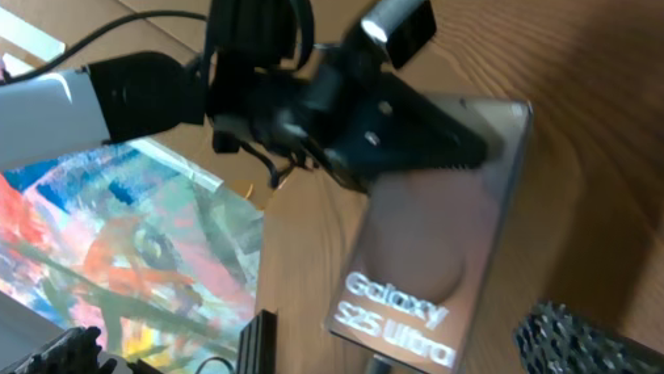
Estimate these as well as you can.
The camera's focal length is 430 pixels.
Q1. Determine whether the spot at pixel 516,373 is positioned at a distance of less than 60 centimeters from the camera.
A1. yes

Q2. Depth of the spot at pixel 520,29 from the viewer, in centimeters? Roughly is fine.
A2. 46

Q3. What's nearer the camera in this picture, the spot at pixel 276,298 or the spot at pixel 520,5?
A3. spot at pixel 520,5

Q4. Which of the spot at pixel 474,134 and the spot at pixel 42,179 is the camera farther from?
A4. spot at pixel 42,179

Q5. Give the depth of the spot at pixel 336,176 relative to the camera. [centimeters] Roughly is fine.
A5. 27

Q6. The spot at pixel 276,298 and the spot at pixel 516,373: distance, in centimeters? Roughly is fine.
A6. 40

